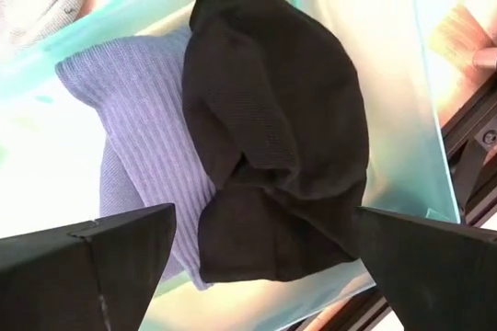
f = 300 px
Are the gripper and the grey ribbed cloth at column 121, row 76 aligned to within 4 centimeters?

nope

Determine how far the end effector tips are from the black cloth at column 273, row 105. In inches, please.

2.1 inches

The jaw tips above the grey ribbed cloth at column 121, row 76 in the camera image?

nope

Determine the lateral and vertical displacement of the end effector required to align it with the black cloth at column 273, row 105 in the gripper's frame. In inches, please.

right by 0.2 inches; up by 1.4 inches

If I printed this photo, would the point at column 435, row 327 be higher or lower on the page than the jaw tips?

lower

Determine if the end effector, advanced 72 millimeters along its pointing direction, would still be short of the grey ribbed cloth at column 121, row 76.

nope

